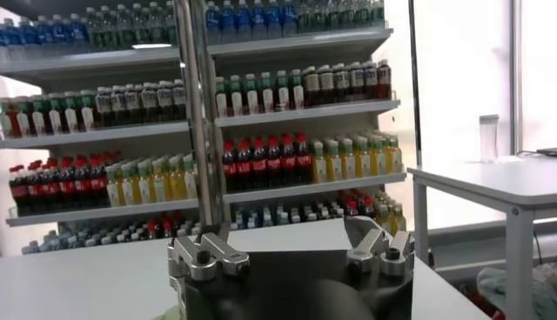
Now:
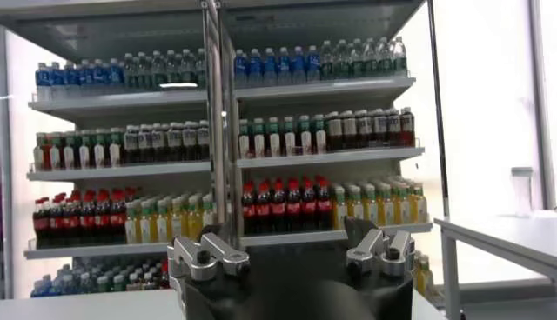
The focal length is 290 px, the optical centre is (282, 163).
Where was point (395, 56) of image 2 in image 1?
[372, 6]
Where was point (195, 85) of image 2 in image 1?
[166, 42]
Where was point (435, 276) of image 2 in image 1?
[407, 223]
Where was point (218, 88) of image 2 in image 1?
[190, 46]
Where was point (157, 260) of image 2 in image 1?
[143, 221]
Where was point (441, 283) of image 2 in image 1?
[413, 229]
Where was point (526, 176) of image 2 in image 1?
[493, 123]
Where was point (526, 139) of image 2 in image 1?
[499, 90]
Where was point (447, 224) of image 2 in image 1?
[420, 173]
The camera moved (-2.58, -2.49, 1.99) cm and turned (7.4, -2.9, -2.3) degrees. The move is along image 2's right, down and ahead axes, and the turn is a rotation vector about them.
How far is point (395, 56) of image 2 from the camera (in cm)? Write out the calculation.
In image 1: (372, 6)
Lens distortion: small
Corrected for the turn = (372, 6) rotated by (-7.4, 2.9, 2.3) degrees = (388, 53)
Parallax in x = 388 - 395 = -7 px, too small to triangulate
Depth by eye ≈ 137.7 cm
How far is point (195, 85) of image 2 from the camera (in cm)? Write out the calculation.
In image 1: (166, 42)
Lens distortion: small
Corrected for the turn = (166, 42) rotated by (-7.4, 2.9, 2.3) degrees = (191, 82)
Parallax in x = 191 - 195 = -4 px, too small to triangulate
Depth by eye ≈ 139.2 cm
